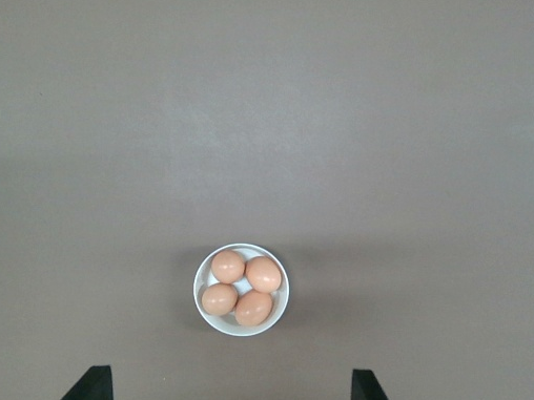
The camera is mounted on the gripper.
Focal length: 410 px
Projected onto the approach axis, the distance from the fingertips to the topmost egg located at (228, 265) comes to 34 cm.
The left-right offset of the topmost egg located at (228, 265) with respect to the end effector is 3 cm left.
